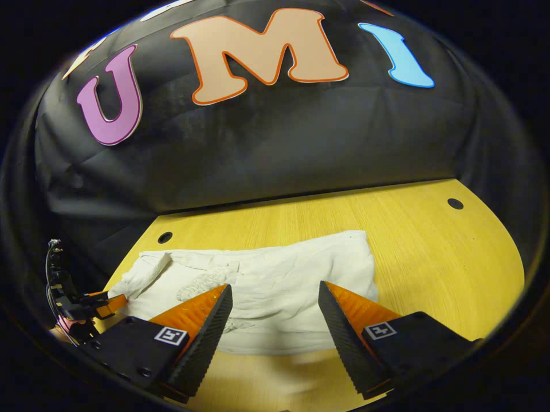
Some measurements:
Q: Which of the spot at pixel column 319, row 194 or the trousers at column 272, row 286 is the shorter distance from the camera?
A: the trousers at column 272, row 286
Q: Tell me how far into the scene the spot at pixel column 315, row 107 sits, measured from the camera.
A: 363 millimetres
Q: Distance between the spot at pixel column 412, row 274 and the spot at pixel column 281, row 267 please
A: 242 millimetres
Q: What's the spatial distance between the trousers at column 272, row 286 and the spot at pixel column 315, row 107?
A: 422 millimetres
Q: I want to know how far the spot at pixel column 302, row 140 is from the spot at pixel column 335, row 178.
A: 150 millimetres
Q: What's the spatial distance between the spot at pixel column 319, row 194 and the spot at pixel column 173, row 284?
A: 474 millimetres
